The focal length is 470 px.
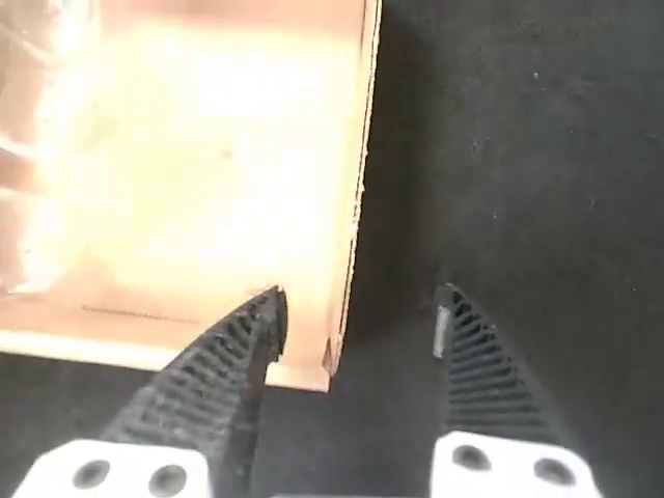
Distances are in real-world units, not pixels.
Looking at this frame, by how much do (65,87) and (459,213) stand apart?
0.567 ft

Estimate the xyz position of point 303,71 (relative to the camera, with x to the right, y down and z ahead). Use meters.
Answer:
(-0.009, -0.072, 0.195)

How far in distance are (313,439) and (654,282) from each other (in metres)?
0.147

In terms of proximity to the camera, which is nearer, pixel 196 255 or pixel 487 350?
pixel 487 350

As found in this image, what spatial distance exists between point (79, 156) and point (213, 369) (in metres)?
0.141

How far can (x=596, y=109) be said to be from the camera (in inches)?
7.47

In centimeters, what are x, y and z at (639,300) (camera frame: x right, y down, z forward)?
(12.3, 2.2, 18.5)

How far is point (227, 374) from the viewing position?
100 millimetres

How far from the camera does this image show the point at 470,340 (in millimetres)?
107

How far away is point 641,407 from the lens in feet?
0.601

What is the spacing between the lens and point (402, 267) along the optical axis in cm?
18.9

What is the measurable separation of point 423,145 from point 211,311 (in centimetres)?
11.0

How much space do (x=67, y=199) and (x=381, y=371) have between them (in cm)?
14.8

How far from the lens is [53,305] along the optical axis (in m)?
0.195

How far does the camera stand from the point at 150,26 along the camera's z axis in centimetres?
20.0

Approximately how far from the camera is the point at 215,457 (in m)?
0.080

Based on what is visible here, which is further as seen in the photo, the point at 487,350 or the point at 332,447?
the point at 332,447

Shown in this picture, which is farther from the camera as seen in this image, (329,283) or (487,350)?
(329,283)

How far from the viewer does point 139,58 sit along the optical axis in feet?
0.654

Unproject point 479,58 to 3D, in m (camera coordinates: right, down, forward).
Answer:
(0.063, -0.076, 0.193)

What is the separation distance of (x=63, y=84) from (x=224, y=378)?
16.6cm
